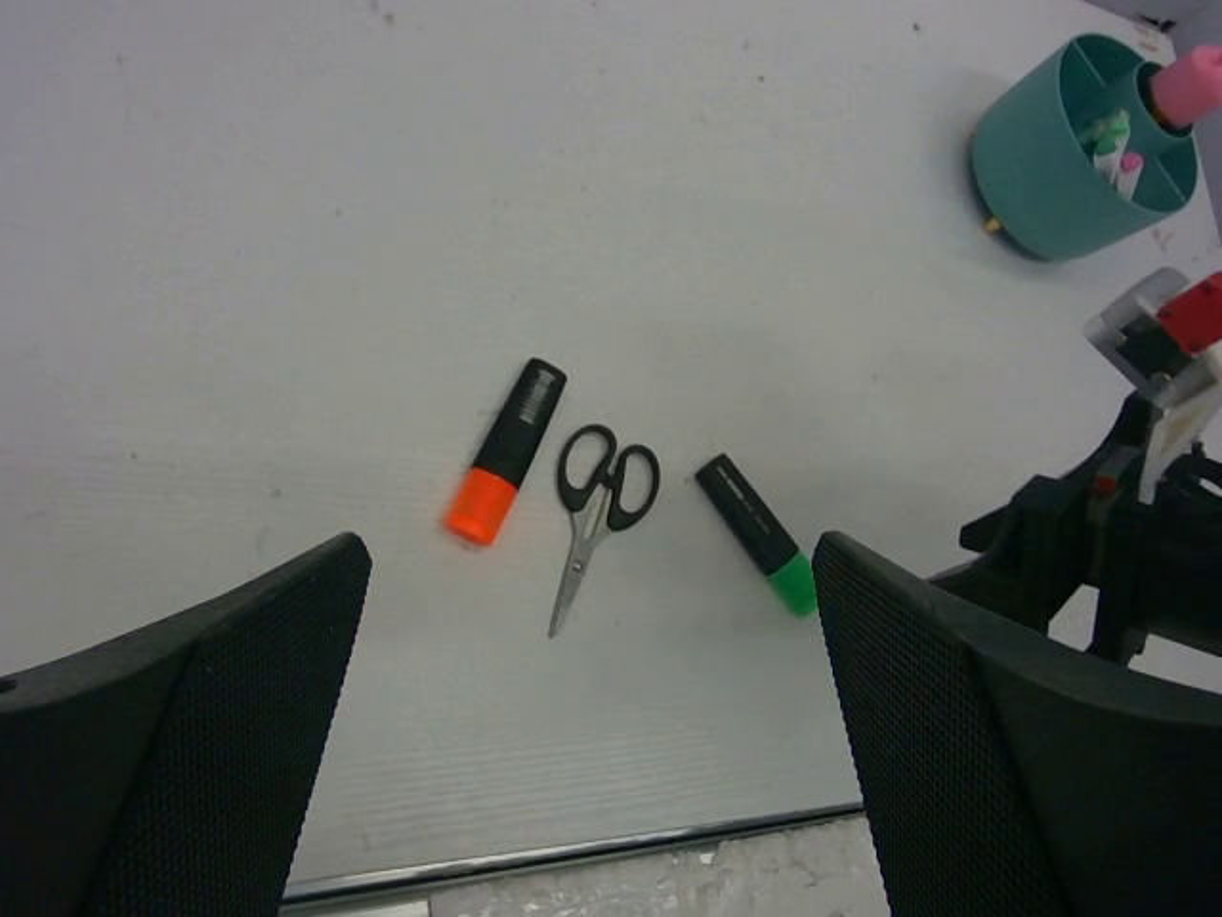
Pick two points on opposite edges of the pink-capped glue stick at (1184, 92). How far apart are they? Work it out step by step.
Physical size ≈ 4.7 cm
Edges: (1184, 54), (1184, 128)
Apparent size = 128 - 54 = 74 px
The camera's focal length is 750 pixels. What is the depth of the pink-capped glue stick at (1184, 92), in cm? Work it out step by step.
Distance from the camera = focal length × physical size / apparent size = 750 × 4.7 / 74 = 47.6 cm
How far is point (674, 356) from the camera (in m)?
0.45
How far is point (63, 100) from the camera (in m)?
0.35
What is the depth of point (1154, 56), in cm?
76.4
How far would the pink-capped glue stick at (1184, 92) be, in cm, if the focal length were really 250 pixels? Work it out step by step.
Distance from the camera = focal length × physical size / apparent size = 250 × 4.7 / 74 = 15.9 cm
